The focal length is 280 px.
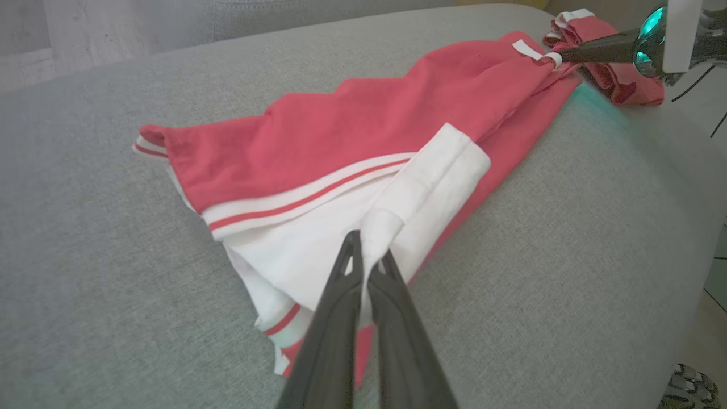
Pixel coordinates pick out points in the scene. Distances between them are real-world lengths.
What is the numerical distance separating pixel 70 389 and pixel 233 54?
0.267 m

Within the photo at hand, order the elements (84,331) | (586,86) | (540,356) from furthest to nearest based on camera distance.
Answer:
1. (586,86)
2. (540,356)
3. (84,331)

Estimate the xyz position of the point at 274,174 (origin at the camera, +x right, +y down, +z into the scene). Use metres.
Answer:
(-0.049, -0.023, 0.152)

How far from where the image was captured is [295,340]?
12.2 centimetres

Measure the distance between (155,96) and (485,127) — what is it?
256 mm

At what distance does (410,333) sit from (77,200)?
0.657 ft

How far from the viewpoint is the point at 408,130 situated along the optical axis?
0.641 ft

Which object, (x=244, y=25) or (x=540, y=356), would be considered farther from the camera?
(x=244, y=25)

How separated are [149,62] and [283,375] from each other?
276 mm

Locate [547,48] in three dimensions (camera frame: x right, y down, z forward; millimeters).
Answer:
(262, -239, 382)

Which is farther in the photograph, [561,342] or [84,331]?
[561,342]

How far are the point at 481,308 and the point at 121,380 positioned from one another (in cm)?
18.9

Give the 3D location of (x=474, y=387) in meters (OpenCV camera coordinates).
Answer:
(0.061, 0.093, 0.149)

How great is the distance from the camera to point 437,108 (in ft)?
0.721

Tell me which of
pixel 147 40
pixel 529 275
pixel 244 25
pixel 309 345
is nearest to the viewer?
pixel 309 345

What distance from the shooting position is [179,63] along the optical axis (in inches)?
9.30

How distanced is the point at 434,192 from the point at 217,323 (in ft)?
0.407

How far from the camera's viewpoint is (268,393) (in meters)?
0.127

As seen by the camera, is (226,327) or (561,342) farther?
(561,342)

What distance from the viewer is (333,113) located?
18.3 centimetres

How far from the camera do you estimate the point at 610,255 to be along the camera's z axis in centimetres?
21.6

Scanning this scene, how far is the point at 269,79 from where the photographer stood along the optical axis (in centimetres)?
23.6

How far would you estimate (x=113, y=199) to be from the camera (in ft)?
0.513
